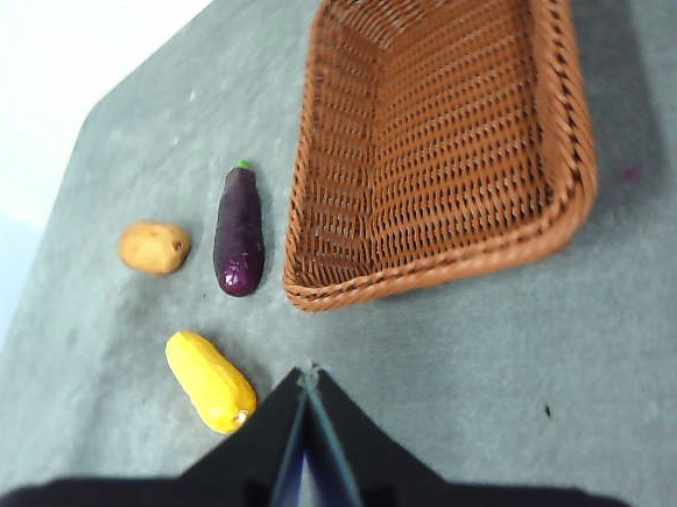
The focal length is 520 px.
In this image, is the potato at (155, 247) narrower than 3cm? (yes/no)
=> No
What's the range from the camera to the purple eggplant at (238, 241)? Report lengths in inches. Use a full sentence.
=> The purple eggplant at (238, 241) has a depth from the camera of 17.8in.
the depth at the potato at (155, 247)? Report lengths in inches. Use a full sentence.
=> In camera coordinates, the potato at (155, 247) has a depth of 21.1in.
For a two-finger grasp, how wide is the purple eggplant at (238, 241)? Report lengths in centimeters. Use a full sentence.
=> The estimated width of the purple eggplant at (238, 241) is 4.0cm.
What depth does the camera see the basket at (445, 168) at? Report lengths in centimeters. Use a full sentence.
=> The distance from the camera to the basket at (445, 168) is 35.1cm.
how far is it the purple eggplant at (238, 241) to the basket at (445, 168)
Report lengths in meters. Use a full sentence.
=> The purple eggplant at (238, 241) and the basket at (445, 168) are 0.189m apart.
